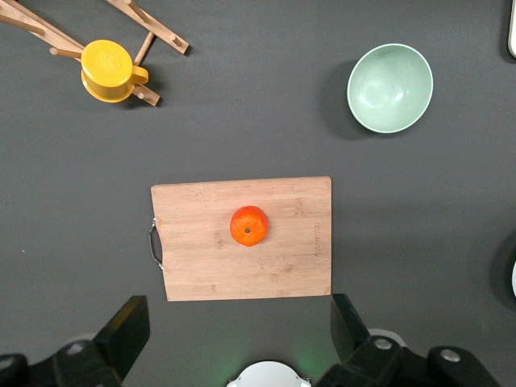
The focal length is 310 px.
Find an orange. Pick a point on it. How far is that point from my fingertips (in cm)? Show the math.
Where the fingertips would meet: at (240, 315), depth ≈ 16.4 cm
Orange: at (250, 223), depth ≈ 52.8 cm
Ahead = object depth − fingertip depth = 52.8 − 16.4 = 36.4 cm
Right of the fingertips ≈ -0.7 cm
Down from the fingertips ≈ -1.7 cm
Distance = √(ahead² + right² + down²) = √(36.4² + (-0.7)² + (-1.7)²) = 36.4 cm
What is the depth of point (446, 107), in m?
0.54
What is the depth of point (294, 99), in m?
0.55
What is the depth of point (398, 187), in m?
0.58
